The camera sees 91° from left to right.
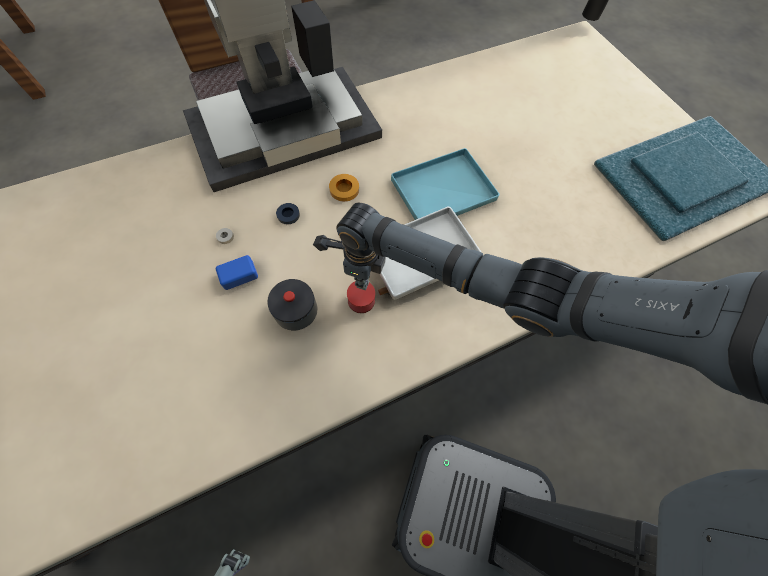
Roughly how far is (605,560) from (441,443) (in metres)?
0.661

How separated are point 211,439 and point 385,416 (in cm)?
86.4

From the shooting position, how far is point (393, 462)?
1494 millimetres

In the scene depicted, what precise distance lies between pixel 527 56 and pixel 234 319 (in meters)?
1.385

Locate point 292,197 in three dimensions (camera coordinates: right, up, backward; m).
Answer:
(-0.266, 0.263, -1.093)

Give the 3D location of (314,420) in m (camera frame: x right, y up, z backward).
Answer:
(-0.156, -0.297, -0.842)

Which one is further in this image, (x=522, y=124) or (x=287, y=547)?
(x=287, y=547)

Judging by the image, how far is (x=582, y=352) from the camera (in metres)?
1.712

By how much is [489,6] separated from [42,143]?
3.064m

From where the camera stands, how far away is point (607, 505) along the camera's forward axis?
4.788 ft

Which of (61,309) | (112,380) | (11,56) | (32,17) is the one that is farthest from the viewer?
(32,17)

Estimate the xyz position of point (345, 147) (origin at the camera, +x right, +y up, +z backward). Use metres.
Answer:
(-0.119, 0.436, -1.166)

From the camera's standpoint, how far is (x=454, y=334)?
0.938 meters

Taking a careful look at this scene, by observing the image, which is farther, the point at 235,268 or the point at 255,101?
the point at 255,101

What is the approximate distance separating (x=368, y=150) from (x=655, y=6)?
3.222 m

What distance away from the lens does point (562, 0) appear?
286.5 cm

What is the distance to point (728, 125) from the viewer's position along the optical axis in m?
2.364

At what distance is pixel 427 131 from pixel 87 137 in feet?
6.768

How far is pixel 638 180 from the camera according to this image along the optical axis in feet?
3.733

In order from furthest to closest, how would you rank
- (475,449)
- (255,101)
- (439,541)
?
(475,449)
(439,541)
(255,101)

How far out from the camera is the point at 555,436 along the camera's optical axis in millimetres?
1557

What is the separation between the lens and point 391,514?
1.420 metres

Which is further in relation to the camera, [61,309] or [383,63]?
[383,63]
